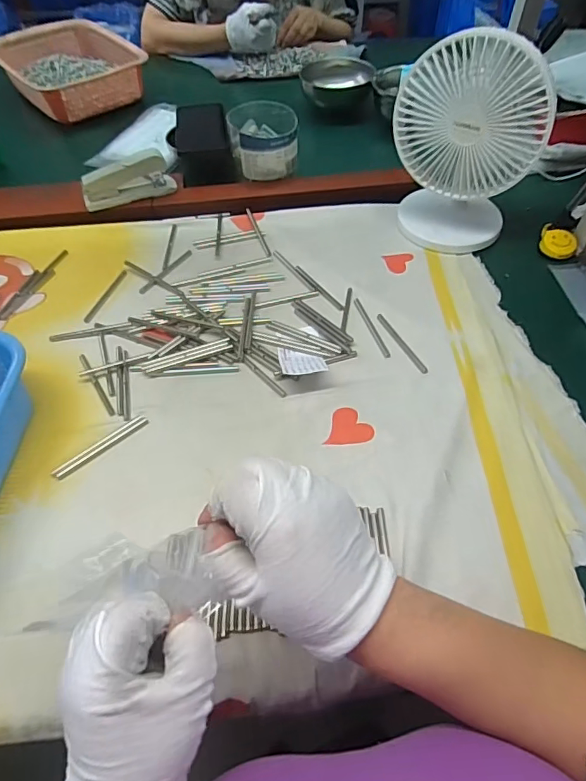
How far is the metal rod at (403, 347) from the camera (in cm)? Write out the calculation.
Edges: (378, 314), (426, 373)
Physical span ≈ 8.3 cm
Span in the image = √((426 - 378)² + (373 - 314)²) = 76 px
Focal length ≈ 490 px
Distance = focal length × physical span / span in the image = 490 × 8.3 / 76 = 53.5 cm
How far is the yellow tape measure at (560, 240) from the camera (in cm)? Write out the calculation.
Edges: (538, 242), (578, 242)
Physical span ≈ 5.0 cm
Span in the image = 578 - 538 = 40 px
Distance = focal length × physical span / span in the image = 490 × 5.0 / 40 = 61.2 cm
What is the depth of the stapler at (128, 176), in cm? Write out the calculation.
Edges: (84, 202), (175, 181)
Physical span ≈ 12.7 cm
Span in the image = √((175 - 84)² + (202 - 181)²) = 93 px
Distance = focal length × physical span / span in the image = 490 × 12.7 / 93 = 66.9 cm
